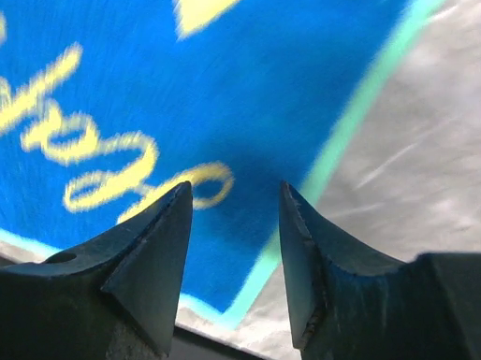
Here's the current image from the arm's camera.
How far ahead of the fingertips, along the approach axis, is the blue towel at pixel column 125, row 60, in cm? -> 3.1
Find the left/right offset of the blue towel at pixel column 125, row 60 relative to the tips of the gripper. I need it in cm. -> 4.0 left
